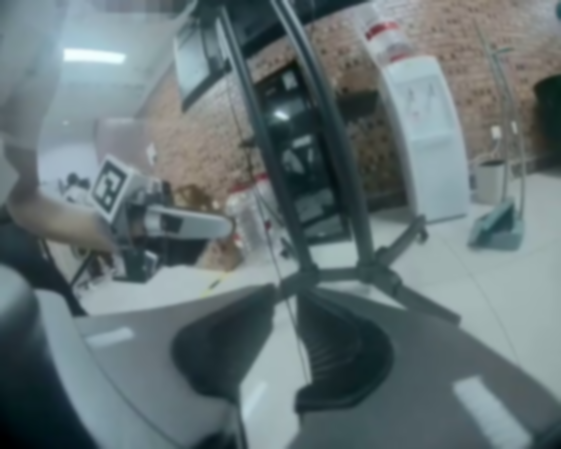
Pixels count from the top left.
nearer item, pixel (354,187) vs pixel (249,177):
Pixel (354,187)
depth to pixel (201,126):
4.8 ft
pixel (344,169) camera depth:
1.2 ft
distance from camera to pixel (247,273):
3.0 ft
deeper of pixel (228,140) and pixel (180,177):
Pixel (180,177)
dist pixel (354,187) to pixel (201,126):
5.8 ft
